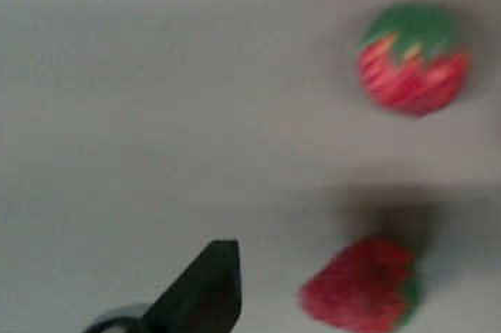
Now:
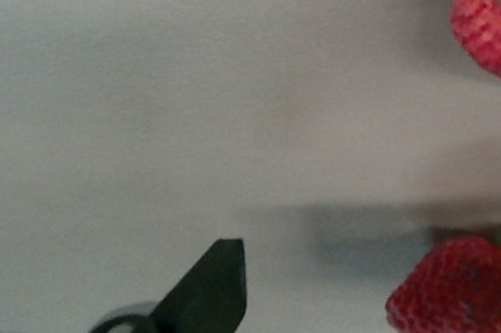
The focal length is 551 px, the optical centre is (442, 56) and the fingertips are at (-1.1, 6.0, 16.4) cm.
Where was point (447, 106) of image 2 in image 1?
[360, 129]
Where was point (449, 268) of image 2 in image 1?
[352, 266]
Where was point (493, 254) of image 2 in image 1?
[392, 254]
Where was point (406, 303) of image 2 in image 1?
[314, 292]
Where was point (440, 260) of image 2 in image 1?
[346, 258]
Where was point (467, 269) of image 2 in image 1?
[368, 267]
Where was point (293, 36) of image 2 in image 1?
[236, 61]
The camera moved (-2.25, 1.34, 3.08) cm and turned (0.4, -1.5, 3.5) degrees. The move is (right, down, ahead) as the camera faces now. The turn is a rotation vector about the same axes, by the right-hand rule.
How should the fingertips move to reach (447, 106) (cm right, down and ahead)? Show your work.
Match in image 1: (360, 129)
Lens distortion: small
Without the rotation = (360, 129) rotated by (-0.4, 1.5, -3.5) degrees = (379, 137)
Parallax in x = 379 − 447 = -68 px
Pixels from centre = 379 − 442 = -63 px
Depth = (focal length × move right − pixels from centre × move ahead) / parallax = (551 × (-2.25) − (-63) × 3.08) / (-68) = (-1239.75 − (-194.04)) / (-68) = -1045.71 / (-68) = 15.4 cm
Right of the camera = (x − centre x) × depth / focal length = (447 − 442) × 15.4 / 551 = 0.1 cm
Down from the camera = (y − centre y) × depth / focal length = (106 − 56) × 15.4 / 551 = 1.4 cm
From the fingertips = (right, down, depth) − fingertips = (0.1, 1.4, 15.4) − (-1.1, 6.0, 16.4) = (1.2, -4.6, -1.0) cm
Would the fingertips close on that exact spot? no
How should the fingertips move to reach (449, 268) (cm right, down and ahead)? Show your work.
Match in image 1: (352, 266)
Lens distortion: small
Without the rotation = (352, 266) rotated by (-0.4, 1.5, -3.5) degrees = (380, 274)
Parallax in x = 380 − 449 = -69 px
Pixels from centre = 380 − 442 = -62 px
Depth = (focal length × move right − pixels from centre × move ahead) / parallax = (551 × (-2.25) − (-62) × 3.08) / (-69) = (-1239.75 − (-190.96)) / (-69) = -1048.79 / (-69) = 15.2 cm
Right of the camera = (x − centre x) × depth / focal length = (449 − 442) × 15.2 / 551 = 0.2 cm
Down from the camera = (y − centre y) × depth / focal length = (268 − 56) × 15.2 / 551 = 5.8 cm
From the fingertips = (right, down, depth) − fingertips = (0.2, 5.8, 15.2) − (-1.1, 6.0, 16.4) = (1.3, -0.2, -1.2) cm
Would the fingertips close on that exact spot? yes
